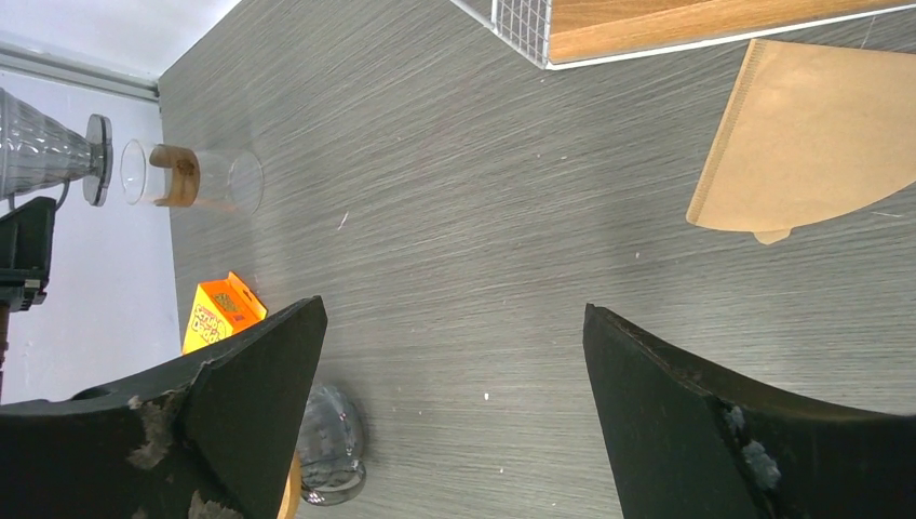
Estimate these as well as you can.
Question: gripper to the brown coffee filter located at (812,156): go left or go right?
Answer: right

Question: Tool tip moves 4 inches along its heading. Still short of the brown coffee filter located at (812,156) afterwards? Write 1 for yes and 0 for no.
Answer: 1

